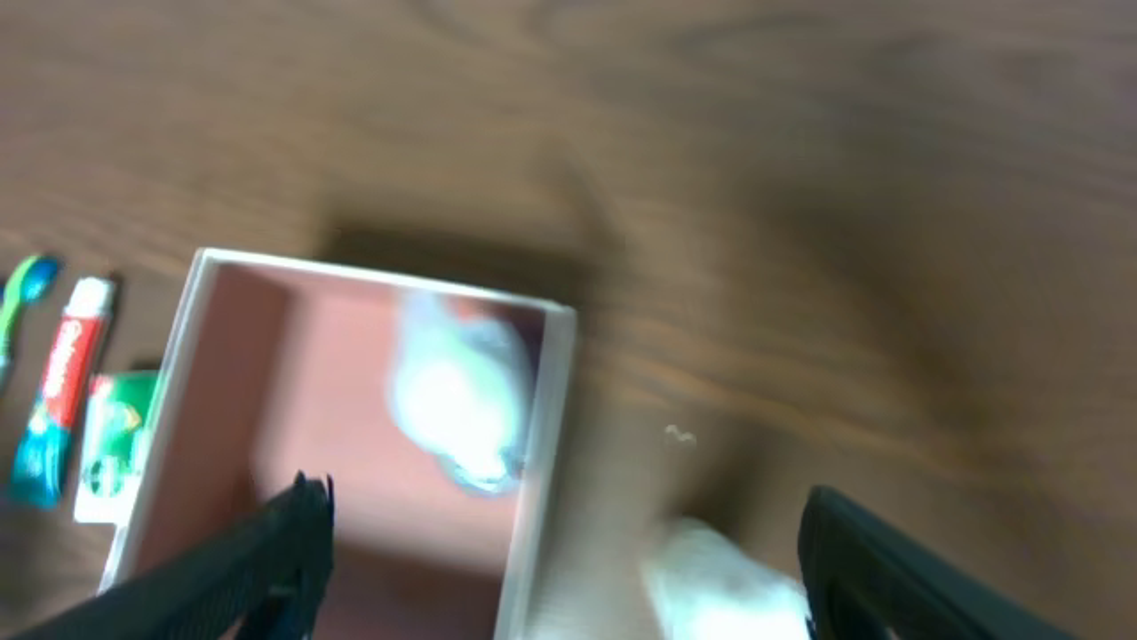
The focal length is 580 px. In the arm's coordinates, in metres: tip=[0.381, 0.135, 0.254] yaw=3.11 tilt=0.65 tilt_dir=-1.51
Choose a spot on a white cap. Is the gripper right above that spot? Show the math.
White cap: at (93, 294)
Spot straight below the gripper: (594, 468)
Error right in the picture ≈ -0.328 m
Error up in the picture ≈ 0.108 m
Picture right, in the arm's axes = (cos(yaw), sin(yaw)) = (cos(3.11), sin(3.11)) = (-1.000, 0.032)
Picture up, in the arm's axes = (-sin(yaw), cos(yaw)) = (-0.032, -1.000)
Move = error right · picture right + error up · picture up = -0.328 · (-1.000, 0.032) + 0.108 · (-0.032, -1.000) = (0.325, -0.118) m
New position = tip + move = (0.381, 0.135) + (0.325, -0.118) = (0.706, 0.017) m
Length of the move = √(0.325² + (-0.118)²) = 0.346 m
Lined up (within 0.02 m)? 0.346 ≥ 0.02, so no
